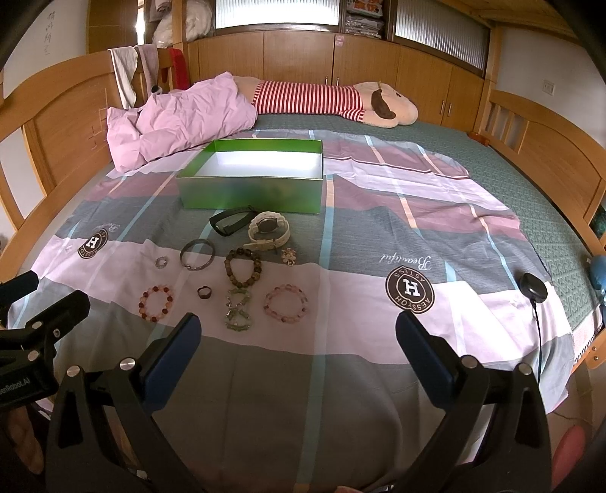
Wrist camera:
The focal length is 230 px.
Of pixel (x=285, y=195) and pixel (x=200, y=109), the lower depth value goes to pixel (x=285, y=195).
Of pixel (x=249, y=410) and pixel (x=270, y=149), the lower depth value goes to pixel (x=249, y=410).
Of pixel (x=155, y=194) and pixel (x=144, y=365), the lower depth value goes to pixel (x=144, y=365).
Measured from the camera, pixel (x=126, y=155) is 53 cm away.
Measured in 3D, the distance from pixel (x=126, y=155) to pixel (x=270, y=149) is 46 cm.
